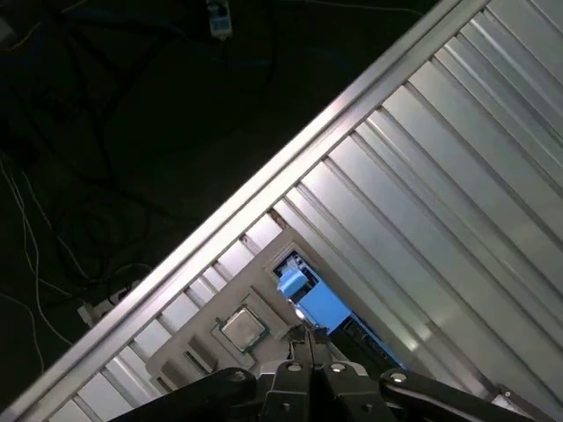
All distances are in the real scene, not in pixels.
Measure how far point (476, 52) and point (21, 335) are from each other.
Estimated: 148.0 cm.

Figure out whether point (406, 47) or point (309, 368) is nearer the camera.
Looks like point (309, 368).

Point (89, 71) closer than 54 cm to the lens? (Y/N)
N

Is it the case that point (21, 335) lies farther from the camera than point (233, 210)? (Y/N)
Y

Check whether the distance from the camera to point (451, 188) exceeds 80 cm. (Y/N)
N

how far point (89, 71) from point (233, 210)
Roughly 110.7 cm in a straight line.

